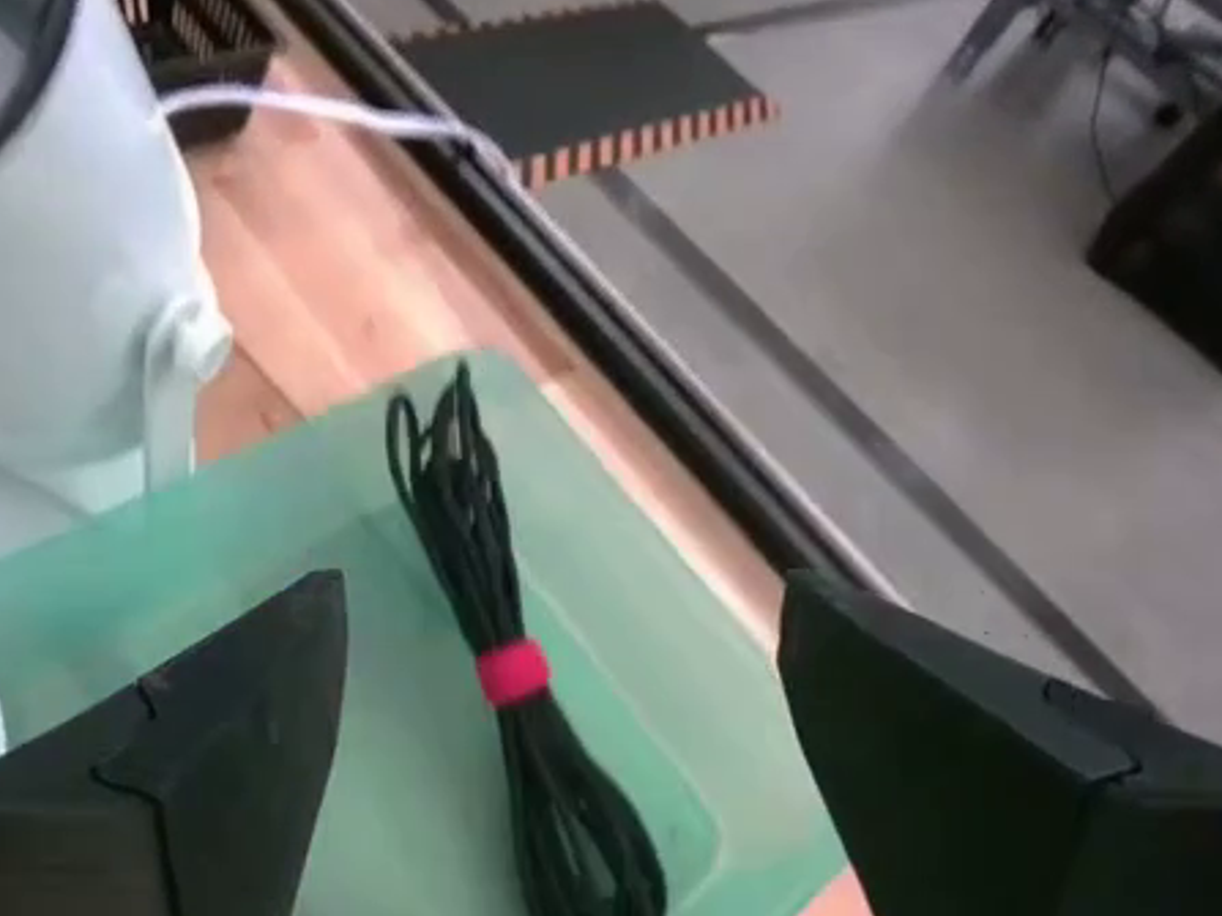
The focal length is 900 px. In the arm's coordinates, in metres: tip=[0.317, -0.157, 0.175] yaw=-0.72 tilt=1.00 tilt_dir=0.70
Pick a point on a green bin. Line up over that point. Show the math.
Green bin: at (725, 660)
Spot straight below the gripper: (395, 895)
Offset right in the picture ≈ 0.118 m
Offset up in the picture ≈ 0.085 m
Picture right, in the arm's axes = (cos(yaw), sin(yaw)) = (cos(-0.72), sin(-0.72)) = (0.752, -0.659)
Picture up, in the arm's axes = (-sin(yaw), cos(yaw)) = (0.659, 0.752)
Move = offset right · picture right + offset up · picture up = 0.118 · (0.752, -0.659) + 0.085 · (0.659, 0.752) = (0.145, -0.014) m
Goal = tip + move = (0.317, -0.157) + (0.145, -0.014) = (0.462, -0.171) m
Distance to move = √(0.145² + (-0.014)²) = 0.146 m
Lined up before moving (within 0.02 m)? 0.146 ≥ 0.02, so no
